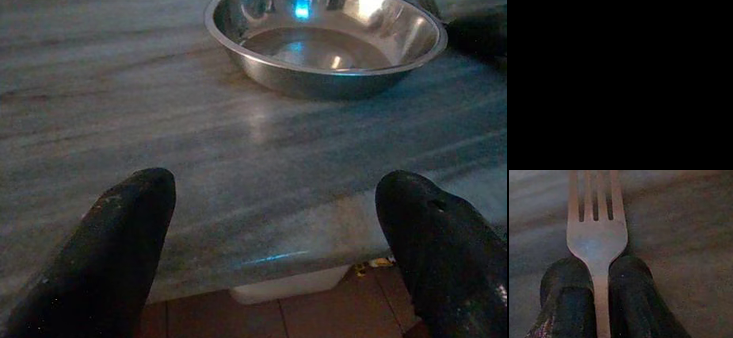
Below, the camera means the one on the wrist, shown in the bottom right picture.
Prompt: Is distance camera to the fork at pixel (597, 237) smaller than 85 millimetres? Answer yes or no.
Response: No

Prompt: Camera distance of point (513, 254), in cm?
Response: Around 12.3 centimetres.

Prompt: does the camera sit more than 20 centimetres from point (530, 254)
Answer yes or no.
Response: No

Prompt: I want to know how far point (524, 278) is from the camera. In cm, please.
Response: Point (524, 278) sits about 11.4 centimetres away.

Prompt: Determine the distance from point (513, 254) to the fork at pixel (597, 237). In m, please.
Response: Somewhere around 0.038 metres.

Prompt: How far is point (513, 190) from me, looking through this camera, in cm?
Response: 14.8 centimetres from the camera.

